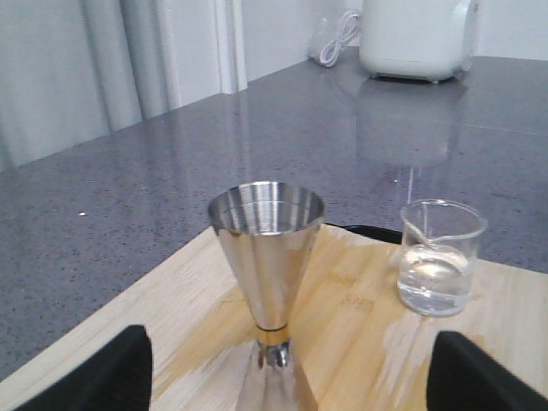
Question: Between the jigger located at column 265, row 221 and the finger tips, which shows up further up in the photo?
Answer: The jigger located at column 265, row 221

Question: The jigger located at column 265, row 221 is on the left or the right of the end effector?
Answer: Left

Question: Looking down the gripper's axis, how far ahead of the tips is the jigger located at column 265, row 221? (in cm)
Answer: Roughly 9.7 cm

